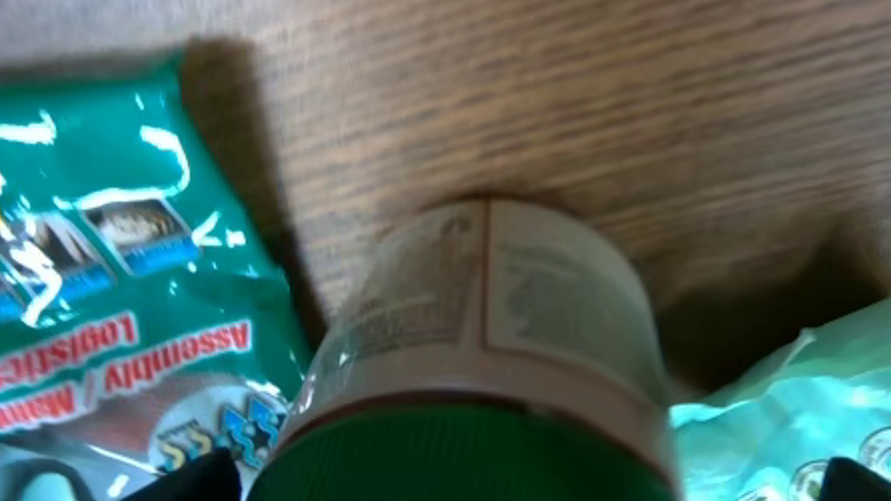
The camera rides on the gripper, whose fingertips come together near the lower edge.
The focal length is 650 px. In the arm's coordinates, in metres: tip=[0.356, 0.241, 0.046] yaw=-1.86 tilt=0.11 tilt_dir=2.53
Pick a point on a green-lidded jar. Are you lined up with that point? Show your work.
Green-lidded jar: pixel (464, 490)
Where the gripper would land: (538, 270)
Gap right in the image ≈ -0.006 m
Gap up in the image ≈ 0.020 m (as if seen from straight overhead; perspective puts the point's pixel below the landing spot)
Image right, in the arm's axes = (cos(yaw), sin(yaw)) = (cos(-1.86), sin(-1.86)) = (-0.285, -0.958)
Image up, in the arm's axes = (-sin(yaw), cos(yaw)) = (0.958, -0.285)
Move = gap right × image right + gap up × image up = -0.006 × (-0.285, -0.958) + 0.020 × (0.958, -0.285) = (0.021, 0.000) m
Target = tip + move = (0.356, 0.241) + (0.021, 0.000) = (0.377, 0.241) m
Distance to move = √(0.021² + 0.000²) = 0.021 m
Lined up (within 0.02 m)? 0.021 ≥ 0.02, so no
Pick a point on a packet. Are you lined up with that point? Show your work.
Packet: pixel (100, 350)
Where the gripper would land: (538, 270)
Gap right in the image ≈ -0.092 m
Gap up in the image ≈ -0.011 m
Image right, in the arm's axes = (cos(yaw), sin(yaw)) = (cos(-1.86), sin(-1.86)) = (-0.285, -0.958)
Image up, in the arm's axes = (-sin(yaw), cos(yaw)) = (0.958, -0.285)
Move = gap right × image right + gap up × image up = -0.092 × (-0.285, -0.958) + (-0.011) × (0.958, -0.285) = (0.016, 0.091) m
Target = tip + move = (0.356, 0.241) + (0.016, 0.091) = (0.372, 0.332) m
Distance to move = √(0.016² + 0.091²) = 0.092 m
Lined up (within 0.02 m)? 0.092 ≥ 0.02, so no
